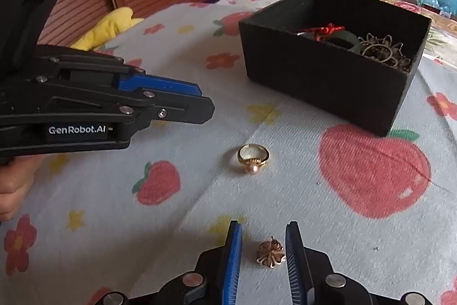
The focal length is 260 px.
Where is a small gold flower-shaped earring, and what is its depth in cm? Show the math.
Pixel: (270, 253)
Opposite edges: (264, 265), (277, 240)
Size in pixels = sqrt((277 - 264)^2 + (265 - 240)^2) = 28 px
Real size ≈ 1.5 cm
Depth = focal length * real size / size in pixels = 260 * 1.5 / 28 = 13.9 cm
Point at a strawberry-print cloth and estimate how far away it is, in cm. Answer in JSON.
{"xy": [414, 240], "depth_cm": 12.7}
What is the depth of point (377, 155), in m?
0.16
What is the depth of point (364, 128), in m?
0.18
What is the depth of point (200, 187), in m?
0.16
